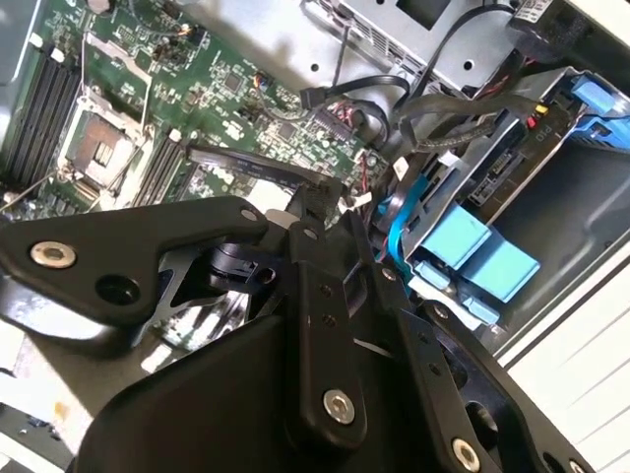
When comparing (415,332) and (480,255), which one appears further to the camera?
(480,255)

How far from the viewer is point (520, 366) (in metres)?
0.374

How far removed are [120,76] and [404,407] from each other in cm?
35.6

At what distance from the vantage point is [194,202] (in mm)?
102

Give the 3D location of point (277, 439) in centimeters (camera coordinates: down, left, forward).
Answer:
(3.3, 0.6, 6.2)

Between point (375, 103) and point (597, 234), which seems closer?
point (597, 234)

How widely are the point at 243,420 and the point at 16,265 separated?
0.044 meters

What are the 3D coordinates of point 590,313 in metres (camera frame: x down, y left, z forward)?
(0.070, -0.249, 0.347)

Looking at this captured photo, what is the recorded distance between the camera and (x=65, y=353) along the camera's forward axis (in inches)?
2.51

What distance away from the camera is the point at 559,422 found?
0.385 m

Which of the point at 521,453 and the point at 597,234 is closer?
the point at 521,453

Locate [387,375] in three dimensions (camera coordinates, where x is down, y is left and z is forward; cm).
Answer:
(3.0, -1.6, 8.4)

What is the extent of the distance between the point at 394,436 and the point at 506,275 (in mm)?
148

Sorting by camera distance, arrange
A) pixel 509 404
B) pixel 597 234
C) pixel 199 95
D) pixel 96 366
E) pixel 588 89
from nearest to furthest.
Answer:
1. pixel 96 366
2. pixel 509 404
3. pixel 588 89
4. pixel 597 234
5. pixel 199 95

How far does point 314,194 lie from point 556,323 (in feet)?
0.444

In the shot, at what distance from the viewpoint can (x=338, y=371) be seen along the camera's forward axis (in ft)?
0.233

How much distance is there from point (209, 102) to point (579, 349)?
400mm

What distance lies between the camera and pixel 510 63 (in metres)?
0.213

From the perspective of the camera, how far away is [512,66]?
0.702 feet

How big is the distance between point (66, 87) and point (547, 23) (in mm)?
365

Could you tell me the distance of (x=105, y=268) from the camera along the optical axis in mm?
69

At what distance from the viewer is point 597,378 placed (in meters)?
0.364

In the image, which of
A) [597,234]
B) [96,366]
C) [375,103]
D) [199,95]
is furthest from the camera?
[199,95]
